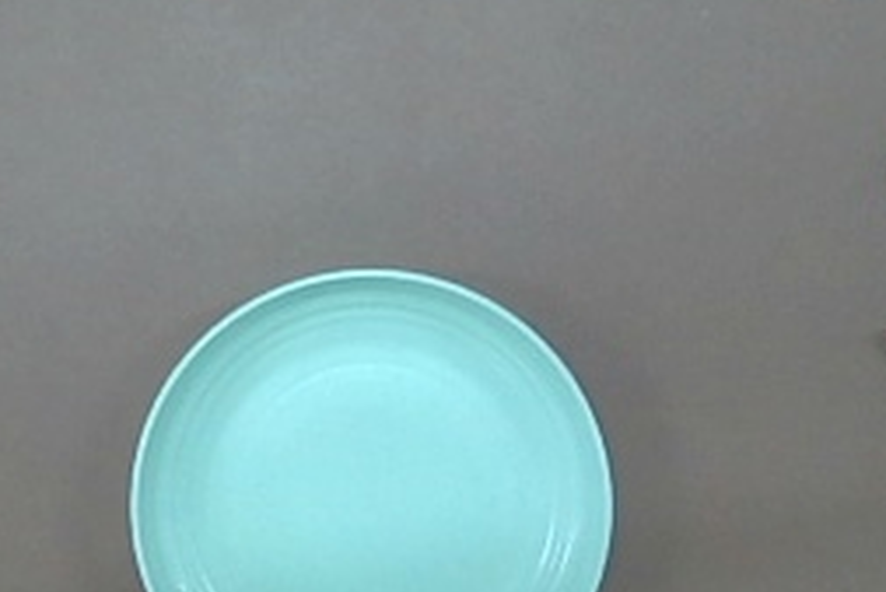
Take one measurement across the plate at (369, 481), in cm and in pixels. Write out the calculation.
True size ~ 19.7 cm
Edges: (131, 506), (611, 506)
Size in the image = 611 - 131 = 480 px
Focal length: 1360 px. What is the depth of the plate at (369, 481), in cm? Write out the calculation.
Distance from the camera = focal length * true size / size in the image = 1360 * 19.7 / 480 = 55.8 cm
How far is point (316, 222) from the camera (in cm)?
57.2
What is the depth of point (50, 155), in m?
0.57
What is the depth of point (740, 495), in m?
0.58
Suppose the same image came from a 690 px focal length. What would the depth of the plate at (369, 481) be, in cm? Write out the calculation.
Distance from the camera = focal length * true size / size in the image = 690 * 19.7 / 480 = 28.3 cm
